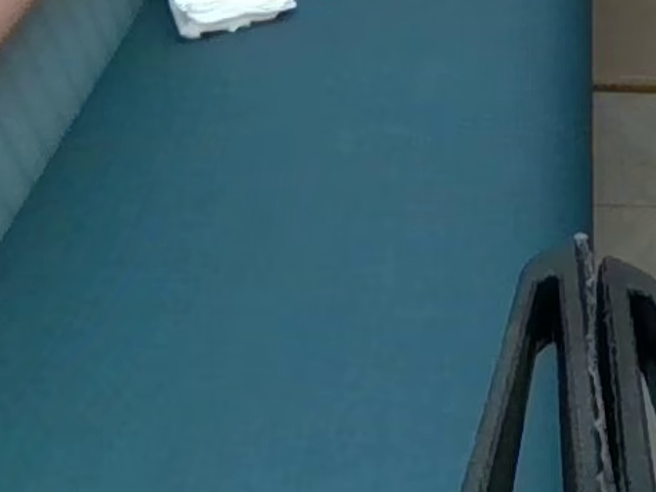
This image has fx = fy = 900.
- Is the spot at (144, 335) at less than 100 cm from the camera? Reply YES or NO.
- YES
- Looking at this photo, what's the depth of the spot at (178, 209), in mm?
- Close to 889 mm.
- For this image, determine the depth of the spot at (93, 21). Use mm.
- Roughly 1085 mm from the viewpoint.
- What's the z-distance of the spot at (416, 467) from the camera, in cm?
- The camera is 63.4 cm from the spot at (416, 467).
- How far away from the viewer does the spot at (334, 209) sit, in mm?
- Estimated at 849 mm.
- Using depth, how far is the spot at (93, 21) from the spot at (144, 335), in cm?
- I get 45.9 cm.
